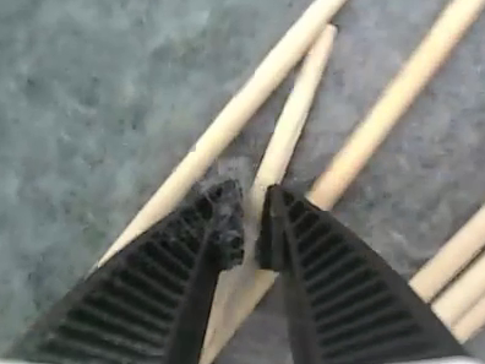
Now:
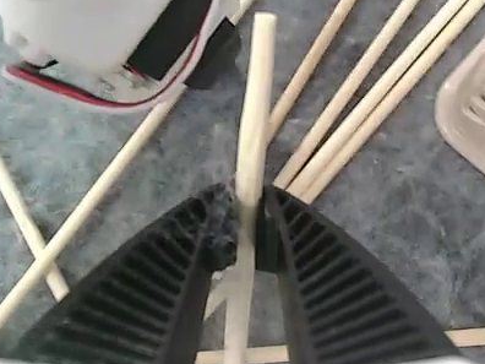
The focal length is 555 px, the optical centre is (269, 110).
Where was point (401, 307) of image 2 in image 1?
on the gripper
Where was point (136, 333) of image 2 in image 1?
on the gripper
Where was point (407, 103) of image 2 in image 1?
out of view
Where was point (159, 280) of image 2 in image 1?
on the gripper
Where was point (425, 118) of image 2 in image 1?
out of view
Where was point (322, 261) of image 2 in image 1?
on the gripper
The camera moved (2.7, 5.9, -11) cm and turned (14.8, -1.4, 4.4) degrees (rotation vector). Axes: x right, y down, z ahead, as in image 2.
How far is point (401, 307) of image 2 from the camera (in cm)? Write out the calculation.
Match in image 1: it moves with the camera, so can't triangulate
Depth by eye ≈ 9.3 cm
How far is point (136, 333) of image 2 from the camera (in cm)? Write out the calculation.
Match in image 1: it moves with the camera, so can't triangulate
Depth by eye ≈ 8.8 cm
